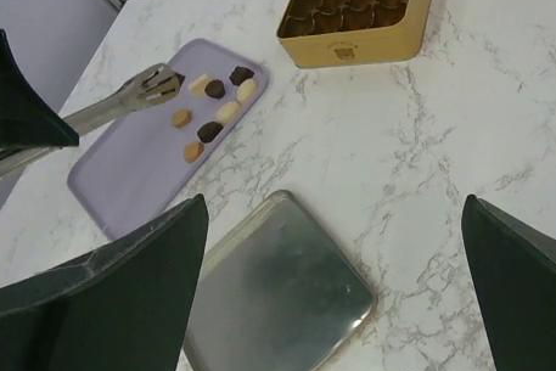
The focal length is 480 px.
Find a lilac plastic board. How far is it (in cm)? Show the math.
Position in the image: (130, 173)
Opposite edges: (91, 217), (238, 56)
Apparent size = √((238 − 91)² + (217 − 56)²) = 218 px
Physical size ≈ 30.9 cm
Depth = focal length × physical size ÷ apparent size = 480 × 30.9 ÷ 218 = 68.0 cm
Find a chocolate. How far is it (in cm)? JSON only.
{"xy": [209, 130], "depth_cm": 63.9}
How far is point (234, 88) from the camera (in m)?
0.68
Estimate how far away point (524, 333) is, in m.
0.10
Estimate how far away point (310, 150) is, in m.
0.57
